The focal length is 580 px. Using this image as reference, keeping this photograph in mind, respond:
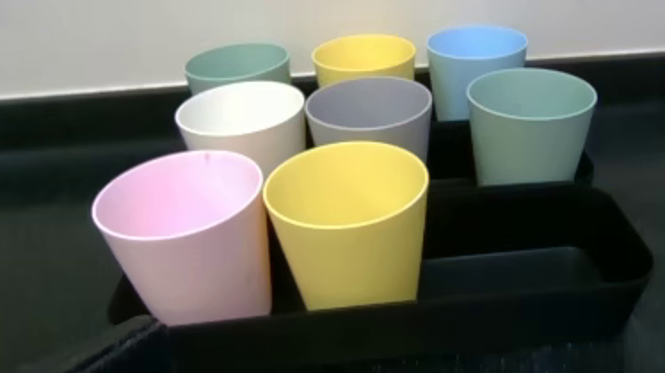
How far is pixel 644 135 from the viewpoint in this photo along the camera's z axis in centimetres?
43.9

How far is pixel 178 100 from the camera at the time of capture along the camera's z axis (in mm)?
492

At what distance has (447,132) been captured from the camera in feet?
1.29

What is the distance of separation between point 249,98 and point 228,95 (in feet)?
0.04

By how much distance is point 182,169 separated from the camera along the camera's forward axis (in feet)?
0.98

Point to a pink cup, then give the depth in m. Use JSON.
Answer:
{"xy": [189, 237], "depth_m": 0.241}

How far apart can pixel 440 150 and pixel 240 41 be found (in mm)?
186

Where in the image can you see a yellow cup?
(352, 221)

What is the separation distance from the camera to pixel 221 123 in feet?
1.21

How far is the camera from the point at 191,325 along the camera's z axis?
10.36 inches

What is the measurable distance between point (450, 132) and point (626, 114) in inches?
7.66

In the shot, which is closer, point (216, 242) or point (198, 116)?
point (216, 242)

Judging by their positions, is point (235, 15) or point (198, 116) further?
point (235, 15)

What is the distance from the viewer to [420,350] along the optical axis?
0.900ft

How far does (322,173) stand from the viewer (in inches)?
11.64

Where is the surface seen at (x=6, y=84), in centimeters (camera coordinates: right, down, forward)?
(-25.9, -8.2, 50.4)

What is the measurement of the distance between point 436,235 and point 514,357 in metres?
0.09

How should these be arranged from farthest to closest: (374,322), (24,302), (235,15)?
(235,15)
(24,302)
(374,322)

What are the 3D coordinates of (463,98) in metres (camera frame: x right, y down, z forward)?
(0.092, -0.061, 0.394)
